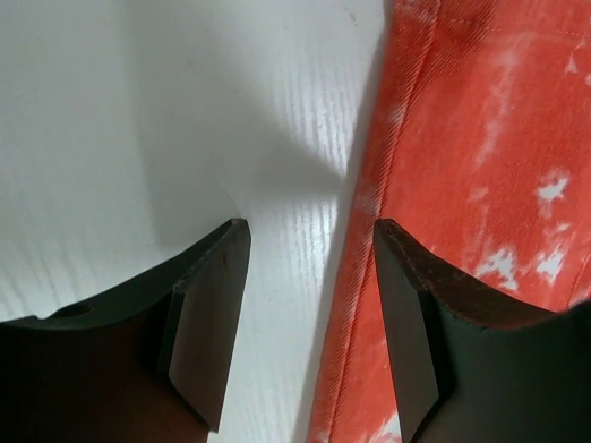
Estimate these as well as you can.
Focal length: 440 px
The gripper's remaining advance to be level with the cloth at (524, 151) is 3.5 centimetres.
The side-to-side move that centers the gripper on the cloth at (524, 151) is 8.4 centimetres to the right.
